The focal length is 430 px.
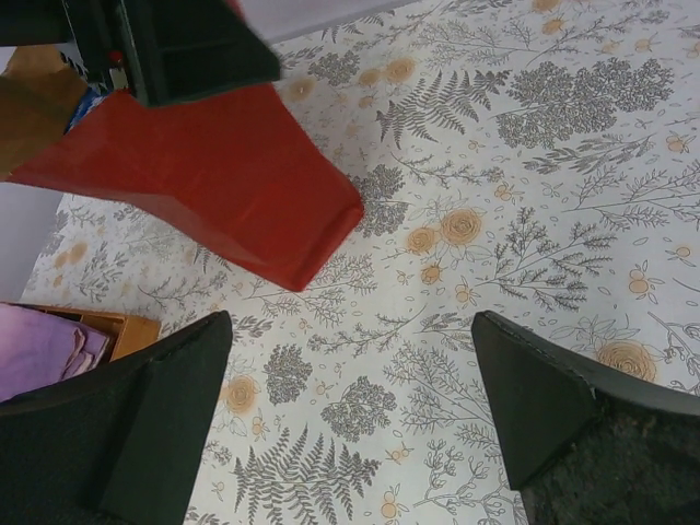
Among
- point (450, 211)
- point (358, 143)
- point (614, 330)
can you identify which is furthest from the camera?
point (358, 143)

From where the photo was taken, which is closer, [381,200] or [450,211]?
[450,211]

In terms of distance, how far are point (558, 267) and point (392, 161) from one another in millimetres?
214

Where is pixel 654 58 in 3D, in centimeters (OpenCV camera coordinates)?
(28.3, -19.7, 39.8)

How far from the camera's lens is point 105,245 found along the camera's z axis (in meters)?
0.660

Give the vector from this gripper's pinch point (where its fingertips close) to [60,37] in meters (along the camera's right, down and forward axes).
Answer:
(-0.135, -0.125, 0.047)

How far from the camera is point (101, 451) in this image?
0.074 m

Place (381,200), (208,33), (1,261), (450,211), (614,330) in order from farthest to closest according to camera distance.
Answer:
(1,261)
(381,200)
(450,211)
(614,330)
(208,33)

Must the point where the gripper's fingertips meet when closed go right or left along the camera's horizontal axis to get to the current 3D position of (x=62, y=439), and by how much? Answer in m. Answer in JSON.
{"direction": "left", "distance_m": 0.044}

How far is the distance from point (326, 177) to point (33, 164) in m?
0.226

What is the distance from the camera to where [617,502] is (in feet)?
0.234

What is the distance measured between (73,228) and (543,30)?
2.471ft

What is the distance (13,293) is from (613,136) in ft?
3.020

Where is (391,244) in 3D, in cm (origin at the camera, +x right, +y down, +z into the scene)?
(3.9, -2.4, 44.6)

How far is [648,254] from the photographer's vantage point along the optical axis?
1.124 feet

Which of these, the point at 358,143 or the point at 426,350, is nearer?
the point at 426,350

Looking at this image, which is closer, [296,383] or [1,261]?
[296,383]

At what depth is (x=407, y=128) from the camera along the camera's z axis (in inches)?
19.38

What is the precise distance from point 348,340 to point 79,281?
0.481 metres

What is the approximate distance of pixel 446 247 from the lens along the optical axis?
41.9cm

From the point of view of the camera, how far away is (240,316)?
1.631ft

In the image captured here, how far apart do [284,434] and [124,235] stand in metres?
0.423

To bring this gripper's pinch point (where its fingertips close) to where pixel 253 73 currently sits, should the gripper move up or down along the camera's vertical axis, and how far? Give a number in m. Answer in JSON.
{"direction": "up", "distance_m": 0.125}

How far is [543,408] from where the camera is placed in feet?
0.313

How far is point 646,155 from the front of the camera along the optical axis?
0.370 meters

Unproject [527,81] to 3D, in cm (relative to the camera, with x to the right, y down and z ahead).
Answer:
(18.3, -19.6, 44.7)

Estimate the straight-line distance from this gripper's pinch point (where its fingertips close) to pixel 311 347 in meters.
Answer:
0.303
